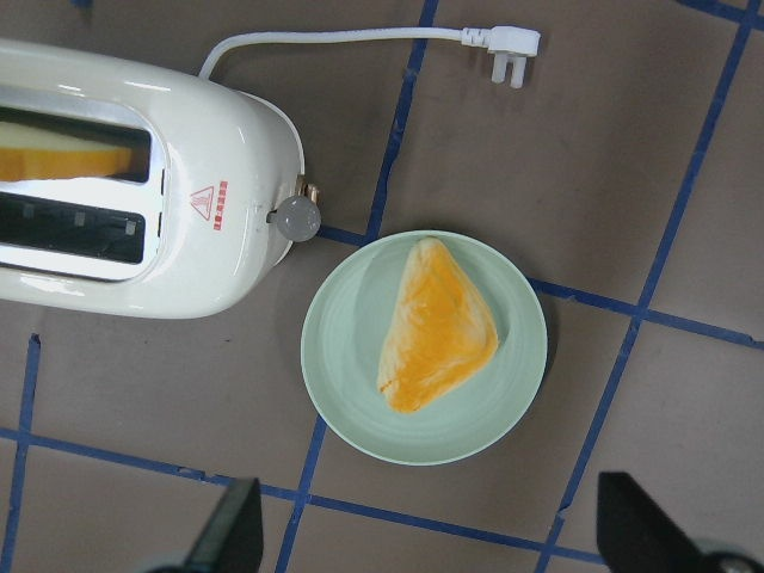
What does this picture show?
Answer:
A golden triangular pastry sits on a pale green plate beside a white toaster with a slice of bread in one slot.
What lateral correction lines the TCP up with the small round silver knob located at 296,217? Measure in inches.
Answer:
left by 2.3 inches
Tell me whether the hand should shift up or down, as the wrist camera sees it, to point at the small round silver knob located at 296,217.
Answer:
up
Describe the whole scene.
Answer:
A white toaster is at the left, with a piece of bread in one of its two slots and its white cord and plug lying above the plate. A pale green plate holding a triangular golden pastry is near the middle of a tiled surface with blue lines. Dark gripper fingers show at the bottom edge.
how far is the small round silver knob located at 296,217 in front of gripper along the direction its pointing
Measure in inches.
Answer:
5.6 inches
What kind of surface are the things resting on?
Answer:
Brownish-grey tiles with blue lines
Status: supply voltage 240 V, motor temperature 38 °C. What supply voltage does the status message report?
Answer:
240 V
